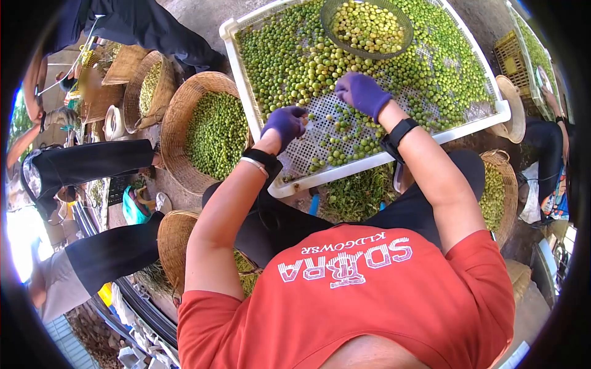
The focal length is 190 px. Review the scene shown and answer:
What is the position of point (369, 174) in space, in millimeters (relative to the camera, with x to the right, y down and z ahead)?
(312, -26, 739)

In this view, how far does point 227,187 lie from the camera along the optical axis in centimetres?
30.9

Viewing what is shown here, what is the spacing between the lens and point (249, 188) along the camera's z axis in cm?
33.0

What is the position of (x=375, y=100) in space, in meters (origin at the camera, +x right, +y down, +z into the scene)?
(0.149, -0.146, 0.299)

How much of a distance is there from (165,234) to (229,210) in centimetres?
62.1

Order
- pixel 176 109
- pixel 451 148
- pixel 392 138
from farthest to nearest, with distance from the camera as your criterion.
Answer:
pixel 176 109
pixel 451 148
pixel 392 138

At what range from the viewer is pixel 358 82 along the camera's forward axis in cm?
31.4

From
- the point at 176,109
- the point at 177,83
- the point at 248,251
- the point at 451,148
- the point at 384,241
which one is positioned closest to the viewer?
the point at 384,241

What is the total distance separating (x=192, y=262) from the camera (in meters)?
0.230

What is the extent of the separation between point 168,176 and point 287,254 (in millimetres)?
1123

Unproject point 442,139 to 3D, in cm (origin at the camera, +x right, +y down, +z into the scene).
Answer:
(38.0, -10.5, 36.2)

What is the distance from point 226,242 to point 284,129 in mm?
233

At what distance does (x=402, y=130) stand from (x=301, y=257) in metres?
0.262

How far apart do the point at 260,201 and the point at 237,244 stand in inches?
5.43

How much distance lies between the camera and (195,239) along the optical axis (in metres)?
0.257

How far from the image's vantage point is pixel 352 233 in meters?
0.276

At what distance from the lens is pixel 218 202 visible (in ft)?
0.961

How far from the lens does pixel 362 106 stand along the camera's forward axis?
0.325 metres

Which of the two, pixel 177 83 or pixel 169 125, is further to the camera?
pixel 177 83

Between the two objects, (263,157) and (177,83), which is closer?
(263,157)

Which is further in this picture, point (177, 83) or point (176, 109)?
point (177, 83)

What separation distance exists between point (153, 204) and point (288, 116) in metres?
1.232

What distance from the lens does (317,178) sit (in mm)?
444
